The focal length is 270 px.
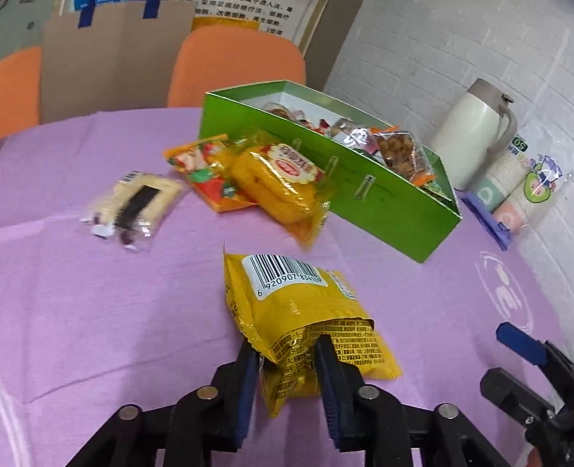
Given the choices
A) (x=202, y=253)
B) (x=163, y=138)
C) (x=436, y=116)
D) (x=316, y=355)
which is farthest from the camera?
(x=436, y=116)

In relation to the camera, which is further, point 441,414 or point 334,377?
point 334,377

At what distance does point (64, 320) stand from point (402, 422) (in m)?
0.176

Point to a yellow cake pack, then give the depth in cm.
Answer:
(281,182), 19.7 cm

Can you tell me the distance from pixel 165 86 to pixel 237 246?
66.3 cm

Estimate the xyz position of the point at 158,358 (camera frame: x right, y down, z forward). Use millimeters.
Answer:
(-70, 65, 119)

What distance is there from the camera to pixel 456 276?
0.263m

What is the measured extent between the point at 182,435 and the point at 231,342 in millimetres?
89

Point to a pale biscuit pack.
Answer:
(135, 203)

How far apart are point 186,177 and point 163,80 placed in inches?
23.21

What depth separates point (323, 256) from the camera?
215 mm

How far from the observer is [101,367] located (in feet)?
0.337

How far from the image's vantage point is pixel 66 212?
0.165m

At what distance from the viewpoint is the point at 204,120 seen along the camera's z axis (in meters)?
0.258

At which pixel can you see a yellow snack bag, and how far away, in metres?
(295,307), 0.112 metres

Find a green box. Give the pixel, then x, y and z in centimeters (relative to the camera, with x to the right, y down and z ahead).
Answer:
(394, 203), at (9.8, -2.9, 22.9)

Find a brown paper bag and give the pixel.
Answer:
[113, 52]

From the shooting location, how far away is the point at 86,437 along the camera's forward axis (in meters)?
0.072

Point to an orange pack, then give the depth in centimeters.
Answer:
[204, 173], 21.4 centimeters

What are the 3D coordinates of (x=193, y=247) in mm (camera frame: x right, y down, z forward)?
(-66, 9, 182)

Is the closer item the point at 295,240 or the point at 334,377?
the point at 334,377

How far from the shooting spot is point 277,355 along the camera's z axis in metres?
0.101

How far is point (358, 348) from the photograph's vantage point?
0.408 ft
